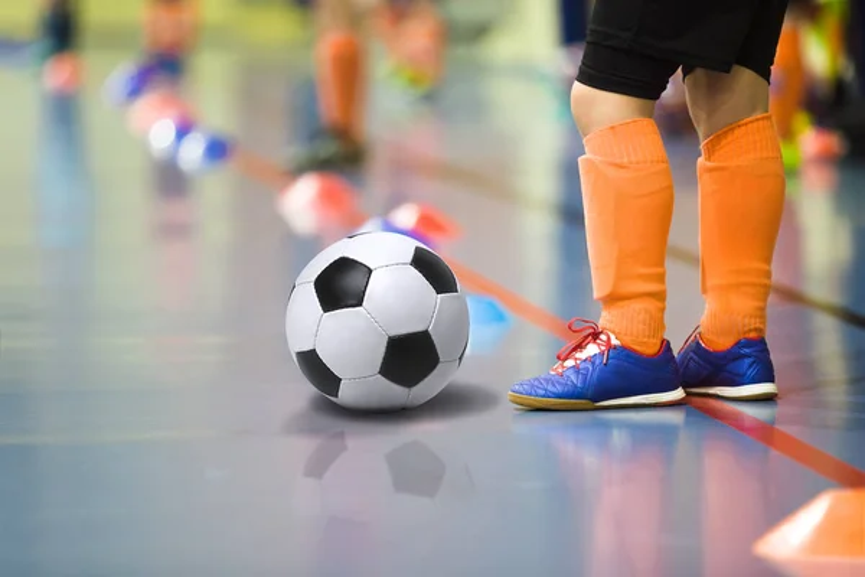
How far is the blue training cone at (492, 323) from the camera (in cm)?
556.6
